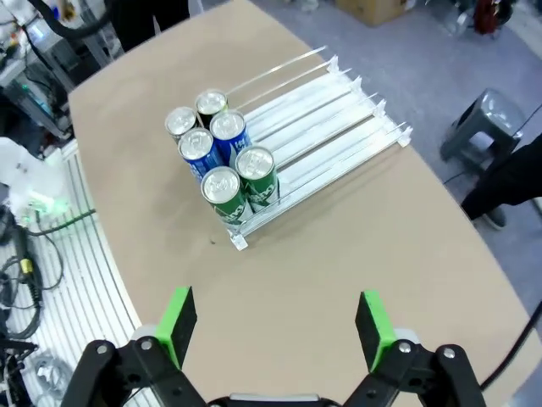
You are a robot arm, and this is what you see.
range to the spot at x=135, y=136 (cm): 61.2
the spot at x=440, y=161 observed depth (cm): 147.9
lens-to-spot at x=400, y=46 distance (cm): 178.4
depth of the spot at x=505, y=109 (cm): 107.8
